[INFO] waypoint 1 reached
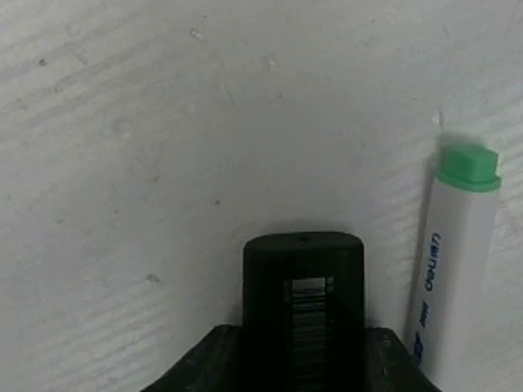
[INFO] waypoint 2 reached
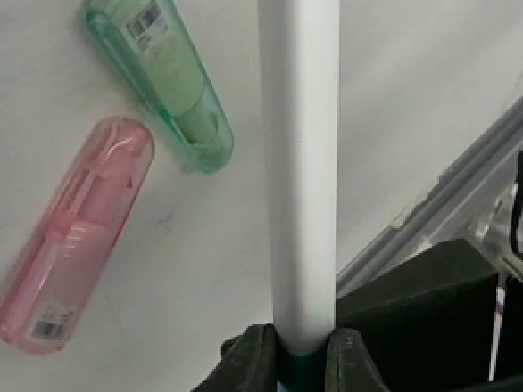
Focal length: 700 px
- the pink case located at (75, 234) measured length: 8.4 centimetres
